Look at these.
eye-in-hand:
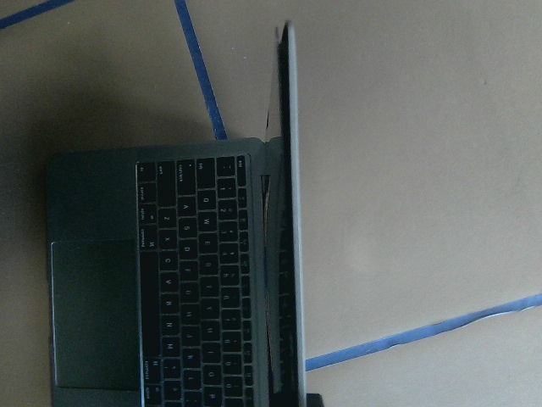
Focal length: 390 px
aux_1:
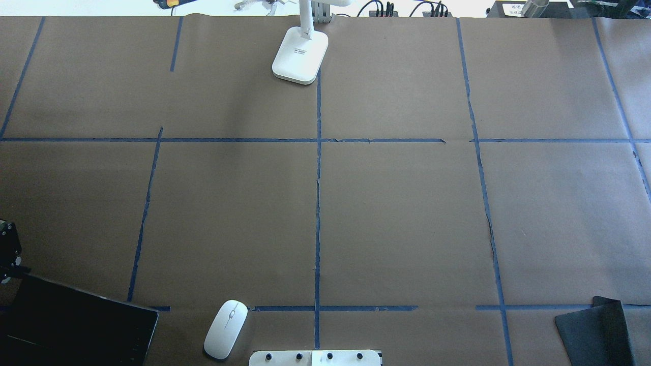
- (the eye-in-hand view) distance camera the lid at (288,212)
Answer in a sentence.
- The depth is 15.6 centimeters.
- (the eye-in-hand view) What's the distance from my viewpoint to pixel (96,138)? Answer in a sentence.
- Its depth is about 37.6 centimeters.
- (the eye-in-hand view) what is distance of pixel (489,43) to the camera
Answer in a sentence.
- The depth is 35.0 centimeters.
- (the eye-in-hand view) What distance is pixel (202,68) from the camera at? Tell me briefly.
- 37.0 centimeters or so.
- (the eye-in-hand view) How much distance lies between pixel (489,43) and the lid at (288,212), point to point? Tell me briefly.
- Just about 30.8 centimeters.
